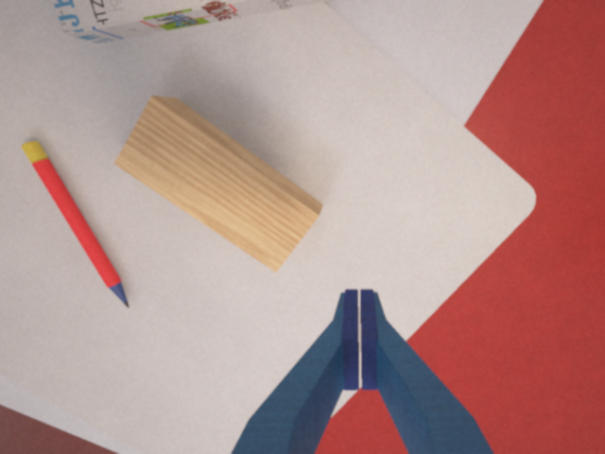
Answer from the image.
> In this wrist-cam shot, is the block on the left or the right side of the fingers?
left
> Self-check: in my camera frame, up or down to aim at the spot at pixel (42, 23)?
up
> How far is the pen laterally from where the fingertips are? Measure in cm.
left 20.2
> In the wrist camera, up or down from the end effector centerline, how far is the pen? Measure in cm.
up 0.6
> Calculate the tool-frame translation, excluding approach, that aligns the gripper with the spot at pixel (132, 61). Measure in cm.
left 14.7, up 10.9
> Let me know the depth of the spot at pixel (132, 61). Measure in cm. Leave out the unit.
24.0
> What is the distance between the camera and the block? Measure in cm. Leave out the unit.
23.0
